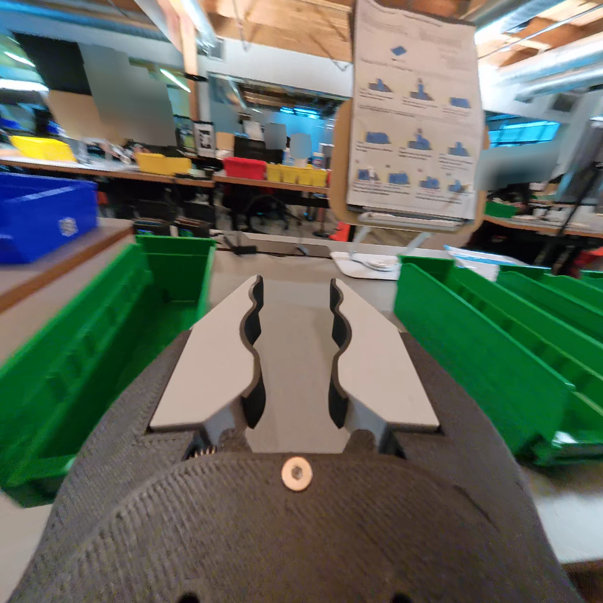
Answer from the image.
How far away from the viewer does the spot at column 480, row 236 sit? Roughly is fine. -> 248 centimetres
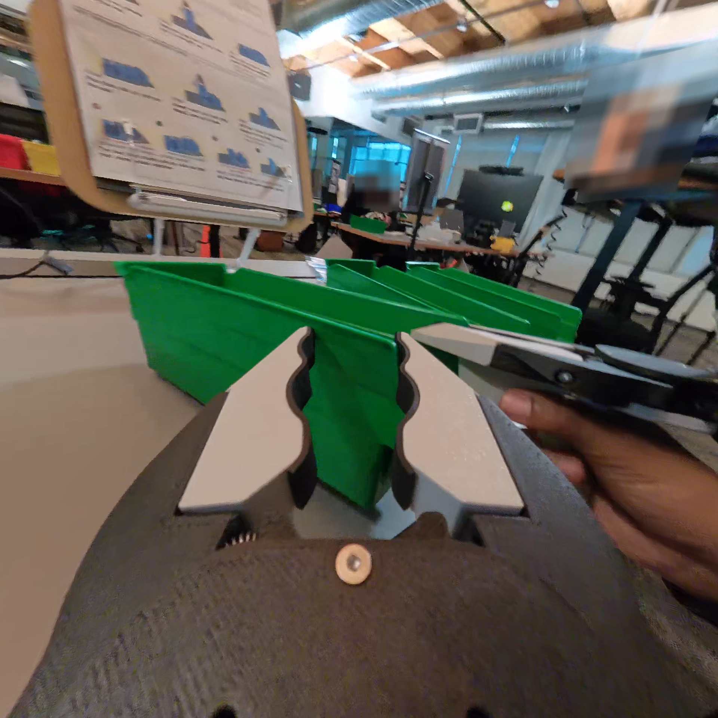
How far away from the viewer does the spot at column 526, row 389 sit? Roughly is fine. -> 17 centimetres
